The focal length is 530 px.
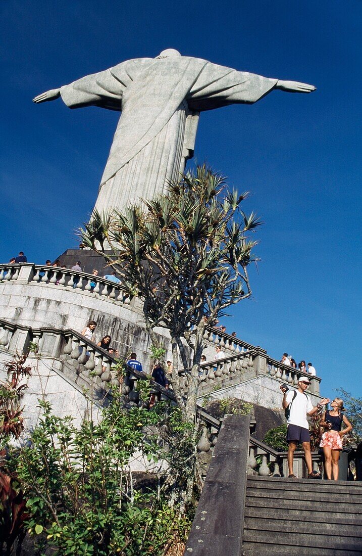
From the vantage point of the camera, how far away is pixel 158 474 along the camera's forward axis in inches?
317

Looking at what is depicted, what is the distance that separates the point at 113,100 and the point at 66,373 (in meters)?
19.0

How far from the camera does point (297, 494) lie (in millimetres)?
6898

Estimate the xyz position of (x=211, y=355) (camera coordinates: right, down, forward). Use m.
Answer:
(1.10, 2.74, 18.78)

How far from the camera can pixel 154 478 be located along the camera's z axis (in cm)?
853

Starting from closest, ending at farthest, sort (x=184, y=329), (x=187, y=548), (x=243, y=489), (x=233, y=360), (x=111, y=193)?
(x=187, y=548)
(x=243, y=489)
(x=184, y=329)
(x=233, y=360)
(x=111, y=193)

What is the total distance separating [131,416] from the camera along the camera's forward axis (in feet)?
22.8

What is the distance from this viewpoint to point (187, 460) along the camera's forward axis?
766 centimetres

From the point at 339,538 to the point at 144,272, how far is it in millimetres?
6352

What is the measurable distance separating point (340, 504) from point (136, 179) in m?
18.5

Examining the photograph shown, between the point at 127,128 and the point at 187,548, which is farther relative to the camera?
the point at 127,128

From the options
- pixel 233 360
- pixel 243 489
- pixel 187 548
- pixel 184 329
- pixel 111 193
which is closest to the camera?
pixel 187 548

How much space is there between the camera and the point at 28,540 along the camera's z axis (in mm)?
7062

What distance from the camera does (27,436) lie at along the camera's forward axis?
31.6 ft

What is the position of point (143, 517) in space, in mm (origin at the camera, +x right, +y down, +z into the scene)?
(-440, 2787, 6137)

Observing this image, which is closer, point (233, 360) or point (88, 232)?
point (88, 232)

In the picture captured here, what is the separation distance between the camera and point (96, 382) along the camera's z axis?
35.6ft

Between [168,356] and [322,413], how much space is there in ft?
24.4

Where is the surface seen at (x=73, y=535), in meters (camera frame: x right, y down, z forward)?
(-1.14, 2.73, 5.60)

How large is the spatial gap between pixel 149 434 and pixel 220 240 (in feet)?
14.5

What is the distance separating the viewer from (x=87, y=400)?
7562 millimetres

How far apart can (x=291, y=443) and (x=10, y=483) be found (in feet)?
13.8

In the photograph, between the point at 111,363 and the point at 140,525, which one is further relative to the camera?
the point at 111,363
